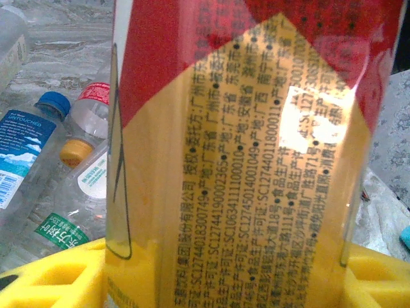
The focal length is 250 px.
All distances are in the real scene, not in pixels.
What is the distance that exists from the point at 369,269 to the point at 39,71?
407 mm

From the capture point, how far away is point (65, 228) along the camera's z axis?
19.8cm

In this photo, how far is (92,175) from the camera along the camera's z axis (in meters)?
0.218

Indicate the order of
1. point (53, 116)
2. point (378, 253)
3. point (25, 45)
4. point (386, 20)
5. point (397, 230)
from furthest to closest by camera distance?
point (397, 230) > point (25, 45) > point (53, 116) > point (378, 253) > point (386, 20)

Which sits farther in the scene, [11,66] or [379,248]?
[379,248]

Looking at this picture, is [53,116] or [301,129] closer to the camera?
[301,129]

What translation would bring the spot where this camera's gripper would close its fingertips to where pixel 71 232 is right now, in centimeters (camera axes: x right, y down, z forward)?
(-11.1, 2.8, 10.7)

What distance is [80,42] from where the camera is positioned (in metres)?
0.400

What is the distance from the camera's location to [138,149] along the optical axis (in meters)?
0.053

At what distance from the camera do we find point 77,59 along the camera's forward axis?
37.6 centimetres

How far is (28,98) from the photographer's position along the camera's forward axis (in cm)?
30.4

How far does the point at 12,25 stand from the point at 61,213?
0.249 metres

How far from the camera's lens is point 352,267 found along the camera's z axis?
6.6 centimetres

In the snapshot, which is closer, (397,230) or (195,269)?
(195,269)

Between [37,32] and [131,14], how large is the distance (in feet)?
1.422

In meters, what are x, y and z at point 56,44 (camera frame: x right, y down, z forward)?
(-0.230, -0.166, 0.377)

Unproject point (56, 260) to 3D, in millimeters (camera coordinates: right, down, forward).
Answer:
(-44, 30, 71)

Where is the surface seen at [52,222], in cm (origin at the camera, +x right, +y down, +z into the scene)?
(-12.5, 5.4, 19.9)

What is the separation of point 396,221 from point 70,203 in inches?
21.52

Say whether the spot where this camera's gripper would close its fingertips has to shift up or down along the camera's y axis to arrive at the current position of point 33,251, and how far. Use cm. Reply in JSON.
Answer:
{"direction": "down", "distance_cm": 3.7}

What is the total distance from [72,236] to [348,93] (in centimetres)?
21.8

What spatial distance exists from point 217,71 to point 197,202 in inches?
1.05

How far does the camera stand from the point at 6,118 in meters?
0.221

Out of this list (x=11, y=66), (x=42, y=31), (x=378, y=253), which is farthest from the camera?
(x=42, y=31)

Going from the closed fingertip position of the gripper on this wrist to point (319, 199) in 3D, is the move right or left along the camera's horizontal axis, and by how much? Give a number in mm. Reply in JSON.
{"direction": "right", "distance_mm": 22}

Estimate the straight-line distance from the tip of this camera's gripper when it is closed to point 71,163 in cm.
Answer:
21.1

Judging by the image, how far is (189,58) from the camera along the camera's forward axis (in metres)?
0.048
